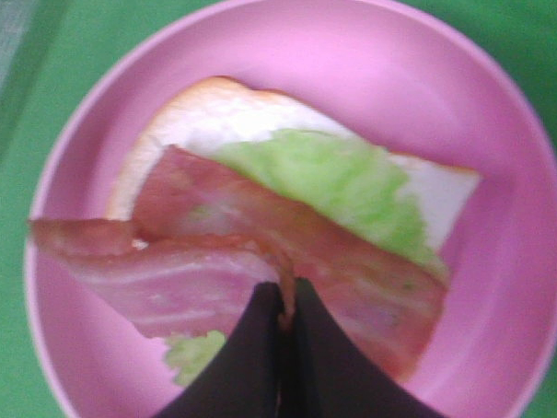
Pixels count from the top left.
Report the point-to-point distance between the lettuce @ column 340, row 174 and the spot at pixel column 72, row 23. (in inches) Number only.
Answer:
5.8
the spot at pixel column 465, row 234 further than 20 inches from cam
Answer:
No
Please tell me the depth of the lettuce @ column 340, row 174 as seen from the camera. (in inches) Number only.
Answer:
7.1
what is distance of the spot at pixel column 245, row 103 to the camera
(in inches) Number only.
Answer:
7.4
So how far away from us is the spot at pixel column 60, row 357 in this picture (inches)? Number only.
Answer:
7.5
Give the depth of the spot at pixel column 72, row 23 relative to the camera. (in inches) Number only.
Answer:
8.5
Pick the farther one: the spot at pixel column 87, row 45 or the spot at pixel column 386, row 242.
Answer:
spot at pixel column 87, row 45
Estimate the real-world distance between the spot at pixel column 465, row 234 and the spot at pixel column 87, row 45. (in inches) Number only.
Answer:
7.5
